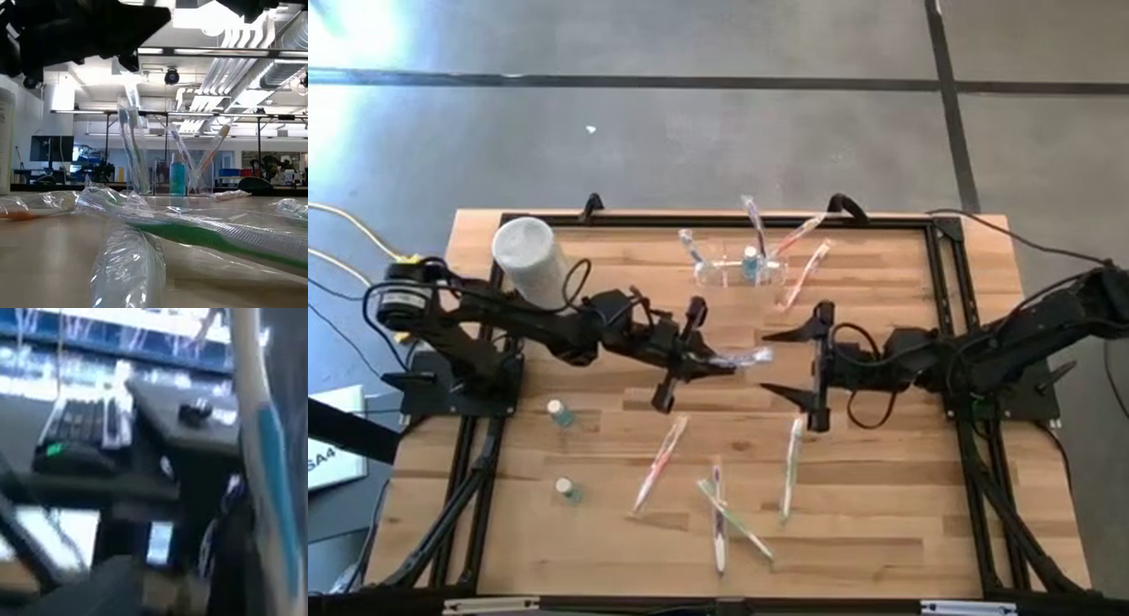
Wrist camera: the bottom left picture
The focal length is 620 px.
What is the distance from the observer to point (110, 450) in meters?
1.061

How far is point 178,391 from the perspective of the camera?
4.374ft

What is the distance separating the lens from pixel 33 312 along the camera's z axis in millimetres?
3503

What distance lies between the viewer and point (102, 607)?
0.087m

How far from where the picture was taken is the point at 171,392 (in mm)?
1304

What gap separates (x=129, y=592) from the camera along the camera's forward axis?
0.325 ft

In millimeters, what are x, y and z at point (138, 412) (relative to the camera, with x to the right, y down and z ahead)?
(-23, -95, 1211)

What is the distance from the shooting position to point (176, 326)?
11.245ft

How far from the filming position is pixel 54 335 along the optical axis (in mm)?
3517

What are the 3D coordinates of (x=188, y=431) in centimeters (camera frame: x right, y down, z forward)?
(6.1, -5.0, 102.4)

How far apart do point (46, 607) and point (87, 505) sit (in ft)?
2.870

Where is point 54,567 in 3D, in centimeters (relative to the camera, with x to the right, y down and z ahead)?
(-9.1, 10.1, 61.7)

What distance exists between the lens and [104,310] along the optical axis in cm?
346.0
